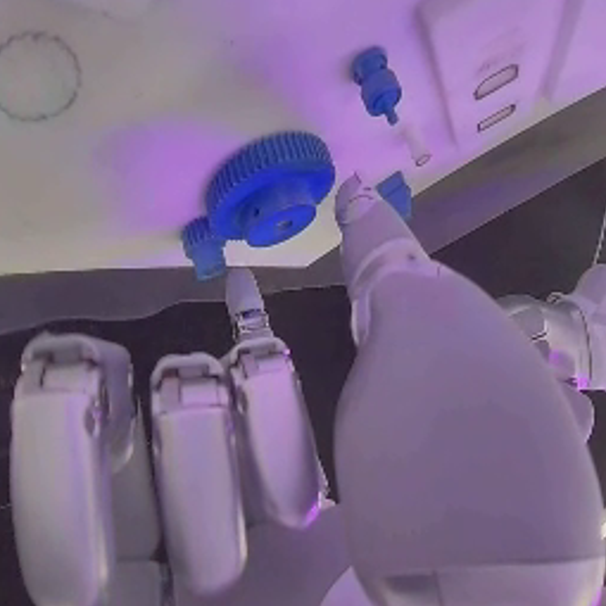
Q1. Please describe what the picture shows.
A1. A pale robotic hand reaches towards a large toothed wheel and several smaller blue parts on a white surface under purplish light.

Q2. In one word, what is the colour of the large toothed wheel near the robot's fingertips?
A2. Blue

Q3. How far from the camera would you say the gear @ (272, 186) is?
A3. Roughly 12.9 centimetres.

Q4. Compute the depth difference, the point at (469, 155) minus the point at (89, 286).
A4. 5.0 centimetres, approximately.

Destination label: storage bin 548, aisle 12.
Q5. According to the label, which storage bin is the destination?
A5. Storage bin 548

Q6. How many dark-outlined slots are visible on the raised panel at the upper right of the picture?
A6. There are two outlined slots on the panel.

